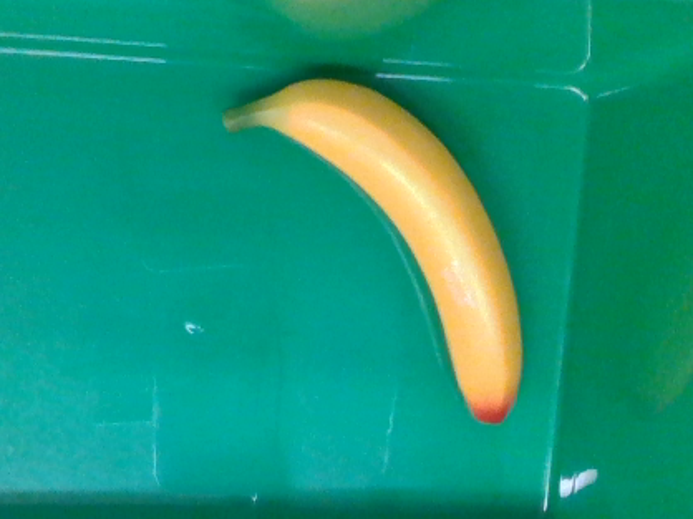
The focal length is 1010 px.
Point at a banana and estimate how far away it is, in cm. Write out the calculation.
Location: (344, 121)
Opposite edges: (290, 84), (521, 354)
Size in the image = sqrt((521 - 290)**2 + (354 - 84)**2) = 355 px
Physical size ~ 15.3 cm
Distance = focal length * physical size / size in the image = 1010 * 15.3 / 355 = 43.5 cm
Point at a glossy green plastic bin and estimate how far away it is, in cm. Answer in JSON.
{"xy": [100, 407], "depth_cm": 46.2}
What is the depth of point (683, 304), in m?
0.394
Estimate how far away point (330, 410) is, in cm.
47.2
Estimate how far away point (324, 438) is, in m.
0.473
